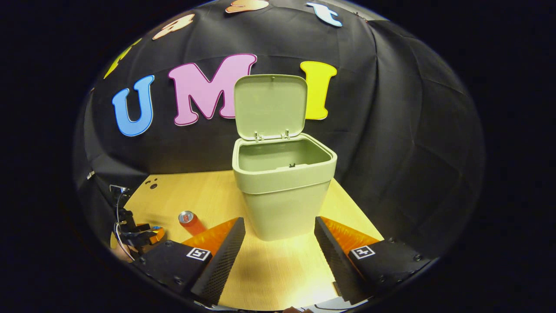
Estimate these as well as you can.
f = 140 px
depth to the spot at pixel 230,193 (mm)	565
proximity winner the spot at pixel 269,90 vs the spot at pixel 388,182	spot at pixel 269,90
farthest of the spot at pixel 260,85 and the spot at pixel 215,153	spot at pixel 215,153
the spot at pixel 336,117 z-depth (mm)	571
